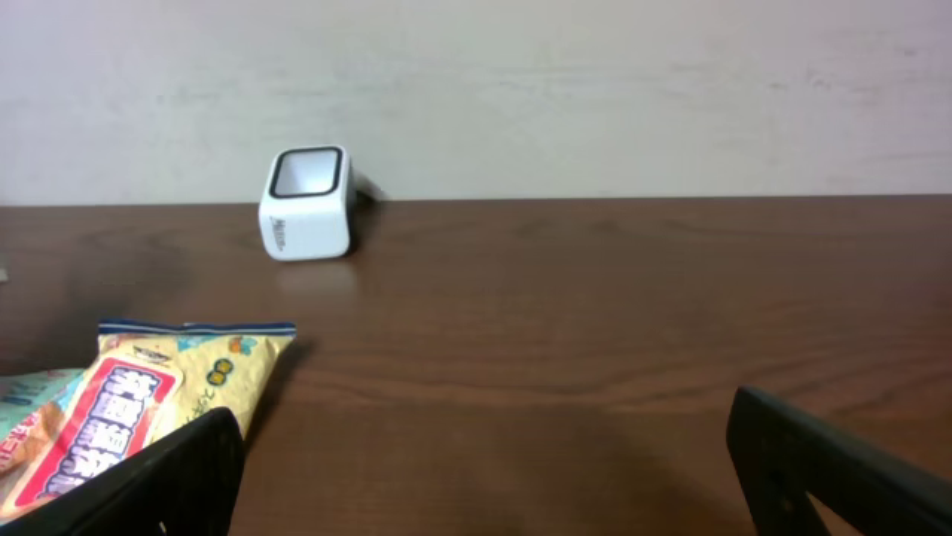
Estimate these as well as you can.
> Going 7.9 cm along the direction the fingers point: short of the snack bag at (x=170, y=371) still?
yes
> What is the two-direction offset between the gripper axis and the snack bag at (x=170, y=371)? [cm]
You'd move 19.6 cm to the left and 12.0 cm down.
